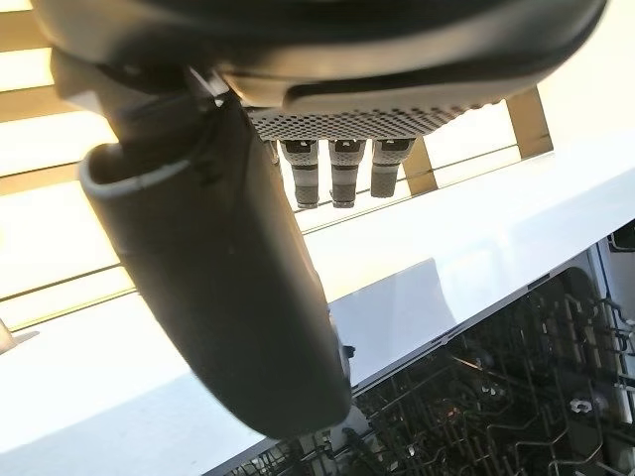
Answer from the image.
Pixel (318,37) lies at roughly 0.046 meters from the camera.
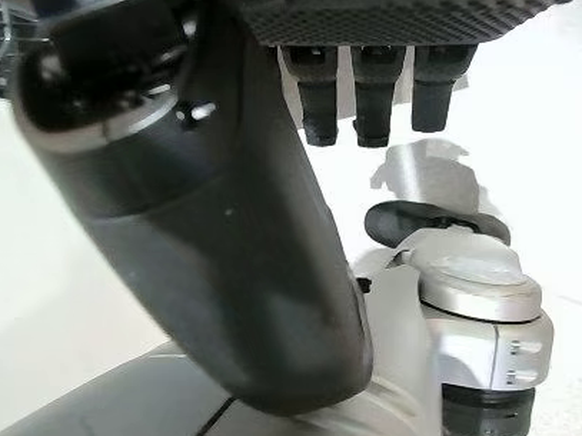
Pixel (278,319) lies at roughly 0.072 meters from the camera.
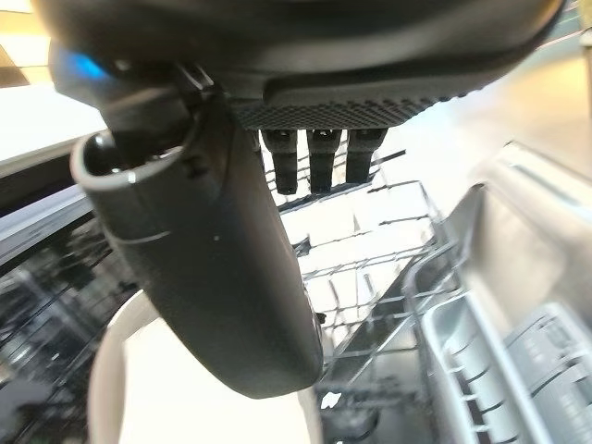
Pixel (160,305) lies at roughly 0.064 meters from the camera.
